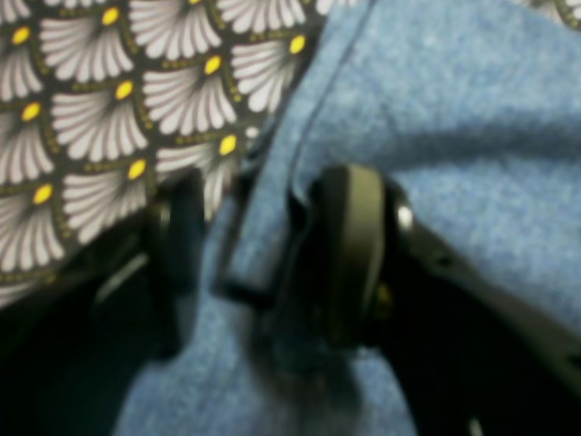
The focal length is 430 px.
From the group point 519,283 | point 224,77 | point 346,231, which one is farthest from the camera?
point 224,77

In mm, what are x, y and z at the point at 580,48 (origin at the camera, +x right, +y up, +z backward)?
(86, 50, -132)

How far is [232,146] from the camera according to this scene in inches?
5.06

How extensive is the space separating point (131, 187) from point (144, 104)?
2.6cm

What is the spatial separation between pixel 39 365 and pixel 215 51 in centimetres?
10.6

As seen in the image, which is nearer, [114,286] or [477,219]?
[114,286]

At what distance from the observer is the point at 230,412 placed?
0.098 m

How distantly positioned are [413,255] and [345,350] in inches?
1.06

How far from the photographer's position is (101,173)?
0.124 meters

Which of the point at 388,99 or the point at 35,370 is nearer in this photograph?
the point at 35,370

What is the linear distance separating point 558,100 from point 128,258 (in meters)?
0.119

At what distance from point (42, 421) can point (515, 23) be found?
15.2cm

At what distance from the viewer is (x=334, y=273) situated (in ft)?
0.293

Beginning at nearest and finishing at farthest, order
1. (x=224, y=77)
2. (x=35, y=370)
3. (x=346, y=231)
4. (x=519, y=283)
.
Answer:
(x=35, y=370)
(x=346, y=231)
(x=519, y=283)
(x=224, y=77)

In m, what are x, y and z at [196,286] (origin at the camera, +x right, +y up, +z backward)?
(-0.023, -0.017, -0.104)

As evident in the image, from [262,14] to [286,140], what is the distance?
0.052 metres

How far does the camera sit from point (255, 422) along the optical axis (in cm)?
9.8

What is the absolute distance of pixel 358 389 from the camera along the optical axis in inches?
4.00

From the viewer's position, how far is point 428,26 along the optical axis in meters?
0.127

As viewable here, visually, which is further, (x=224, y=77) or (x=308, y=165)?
(x=224, y=77)

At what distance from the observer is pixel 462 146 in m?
0.119

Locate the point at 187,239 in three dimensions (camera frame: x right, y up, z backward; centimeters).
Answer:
(-2.4, -0.5, -9.7)

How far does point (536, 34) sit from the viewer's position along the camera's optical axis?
131 millimetres
